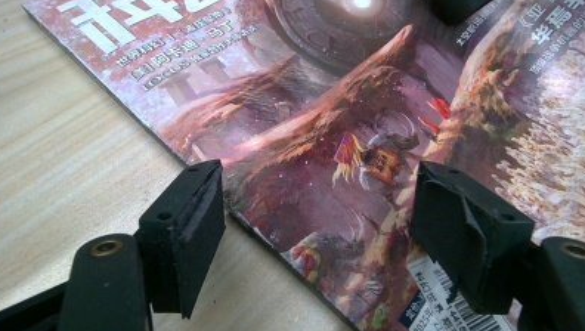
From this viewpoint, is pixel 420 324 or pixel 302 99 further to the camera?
pixel 302 99

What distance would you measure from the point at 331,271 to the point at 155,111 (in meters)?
0.090

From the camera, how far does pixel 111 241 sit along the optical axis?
0.063 m

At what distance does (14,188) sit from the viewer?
0.106 meters

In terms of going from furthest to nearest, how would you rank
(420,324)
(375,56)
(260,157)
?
(375,56), (260,157), (420,324)

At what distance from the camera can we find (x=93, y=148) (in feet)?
0.386

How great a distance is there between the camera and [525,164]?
13.0 cm

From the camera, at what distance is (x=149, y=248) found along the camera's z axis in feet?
0.206

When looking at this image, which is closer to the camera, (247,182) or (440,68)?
(247,182)

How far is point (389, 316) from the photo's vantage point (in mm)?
98

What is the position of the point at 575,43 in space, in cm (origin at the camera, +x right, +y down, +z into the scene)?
(14.8, -6.4, 16.7)

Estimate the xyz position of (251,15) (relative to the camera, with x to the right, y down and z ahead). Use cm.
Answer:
(-1.9, -7.2, 15.4)

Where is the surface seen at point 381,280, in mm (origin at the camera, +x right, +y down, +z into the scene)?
(29, 37, 103)

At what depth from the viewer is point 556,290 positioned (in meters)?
0.055

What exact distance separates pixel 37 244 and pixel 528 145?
0.604 ft

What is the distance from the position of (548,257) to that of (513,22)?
0.516ft

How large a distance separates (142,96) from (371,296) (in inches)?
4.44

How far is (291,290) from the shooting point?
0.099 meters

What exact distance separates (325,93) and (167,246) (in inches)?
3.74

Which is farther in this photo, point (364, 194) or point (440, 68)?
point (440, 68)

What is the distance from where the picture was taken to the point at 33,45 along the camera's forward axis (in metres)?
0.142

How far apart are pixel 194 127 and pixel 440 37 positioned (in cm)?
12.6

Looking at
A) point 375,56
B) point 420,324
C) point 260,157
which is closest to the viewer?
point 420,324
